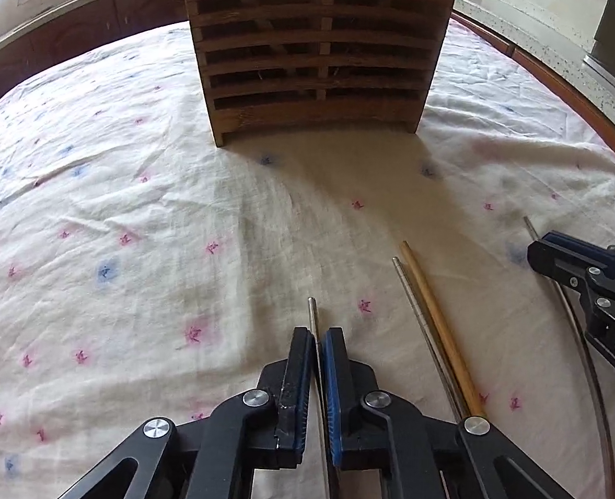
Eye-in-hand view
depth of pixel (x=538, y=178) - 193 mm
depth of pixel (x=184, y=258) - 145 mm
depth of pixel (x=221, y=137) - 190 mm
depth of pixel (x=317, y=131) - 201 mm
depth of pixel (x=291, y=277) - 141 mm
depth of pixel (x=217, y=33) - 134 mm
